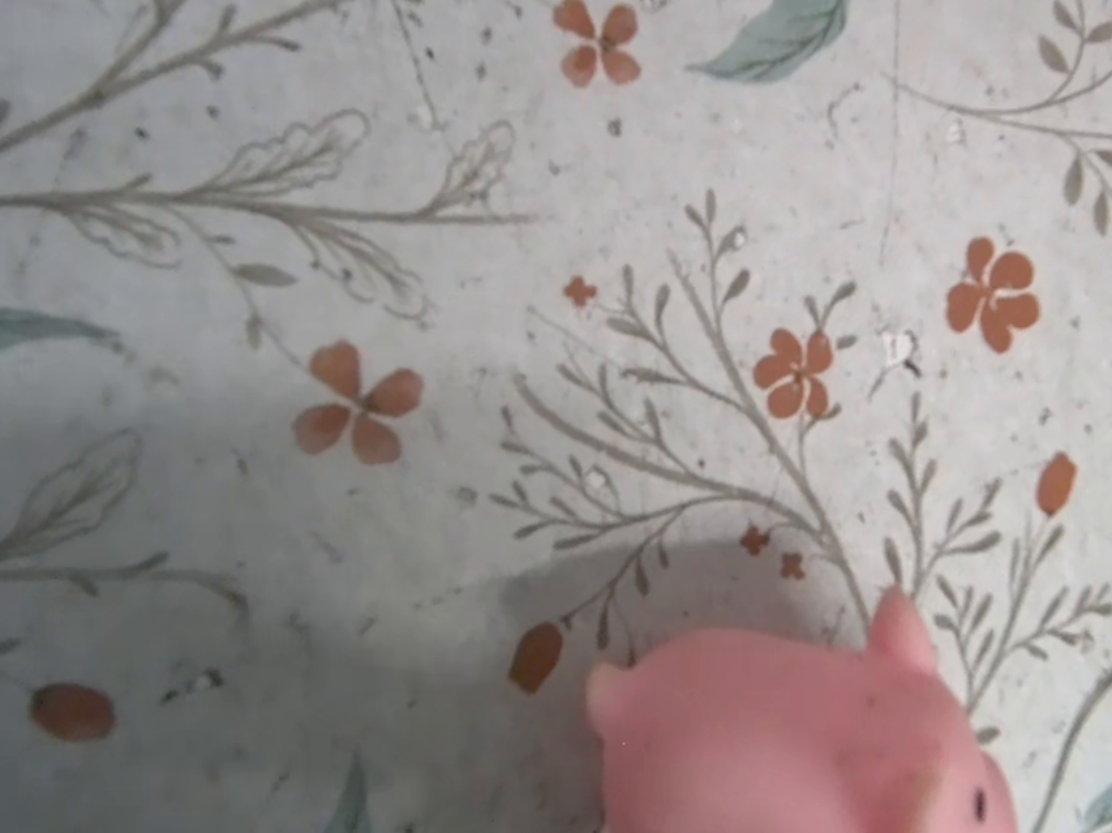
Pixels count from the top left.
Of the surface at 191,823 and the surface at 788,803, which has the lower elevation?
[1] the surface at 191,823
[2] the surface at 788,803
[1] the surface at 191,823
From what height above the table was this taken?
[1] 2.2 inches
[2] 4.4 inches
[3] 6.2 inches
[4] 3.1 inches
[2] 4.4 inches
